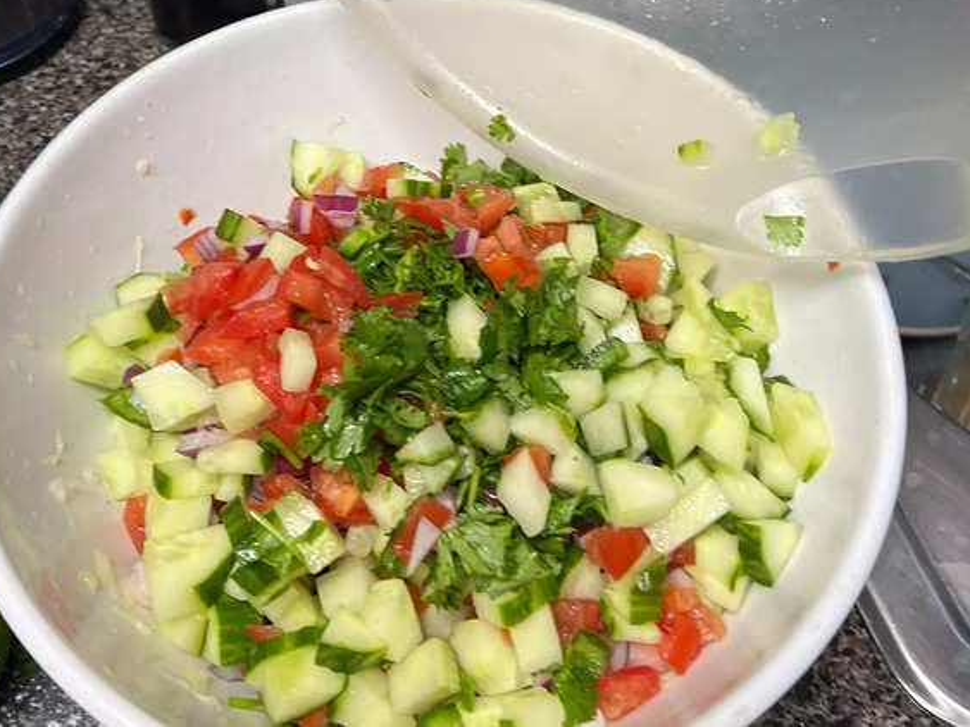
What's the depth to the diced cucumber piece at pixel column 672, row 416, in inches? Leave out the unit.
18.7
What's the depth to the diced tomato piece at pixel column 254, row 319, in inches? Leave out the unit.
19.6
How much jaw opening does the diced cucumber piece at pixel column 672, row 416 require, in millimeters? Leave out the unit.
17
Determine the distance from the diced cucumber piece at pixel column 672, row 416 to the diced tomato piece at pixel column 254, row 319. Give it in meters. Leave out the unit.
0.121
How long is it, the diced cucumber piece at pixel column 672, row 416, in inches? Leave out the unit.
1.1
